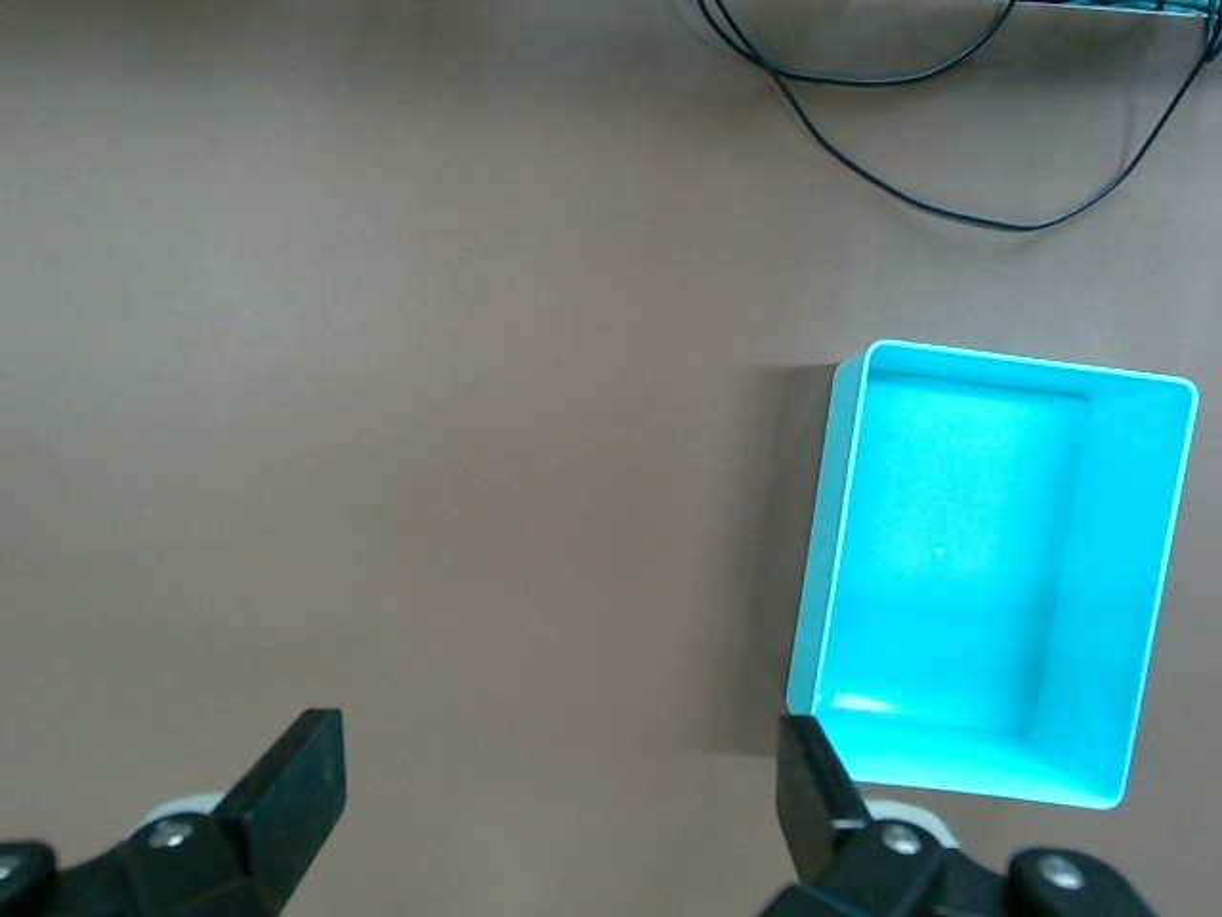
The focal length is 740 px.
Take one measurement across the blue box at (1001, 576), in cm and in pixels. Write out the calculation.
Actual size ≈ 25.5 cm
Endpoints: (810, 548), (1160, 600)
Size in pixels = √((1160 - 810)² + (600 - 548)²) = 354 px
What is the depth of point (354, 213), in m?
0.603
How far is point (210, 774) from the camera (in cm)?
63.8
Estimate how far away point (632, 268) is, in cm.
60.8
